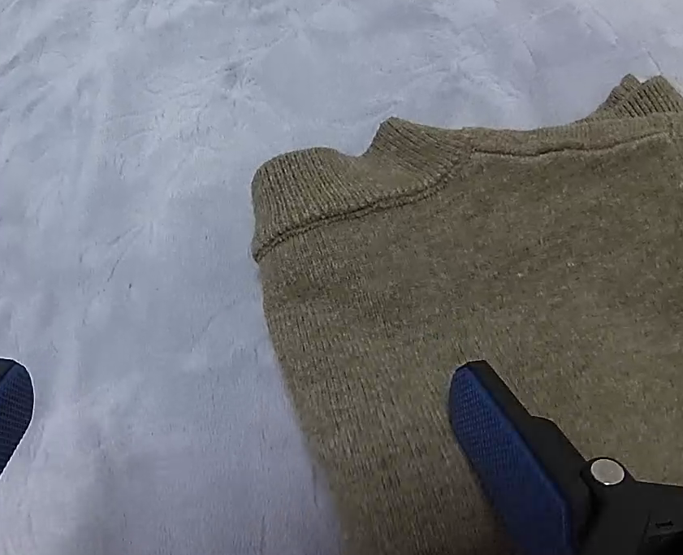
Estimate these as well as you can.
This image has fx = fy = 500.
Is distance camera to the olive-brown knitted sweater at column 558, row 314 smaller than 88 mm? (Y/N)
N
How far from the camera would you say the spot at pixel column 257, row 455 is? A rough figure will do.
150 mm
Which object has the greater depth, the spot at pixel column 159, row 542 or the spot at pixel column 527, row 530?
the spot at pixel column 159, row 542
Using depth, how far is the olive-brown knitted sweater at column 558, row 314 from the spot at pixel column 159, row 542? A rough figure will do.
140 mm
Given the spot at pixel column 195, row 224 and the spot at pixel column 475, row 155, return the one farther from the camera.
the spot at pixel column 195, row 224
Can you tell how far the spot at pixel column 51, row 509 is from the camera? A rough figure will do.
147 mm
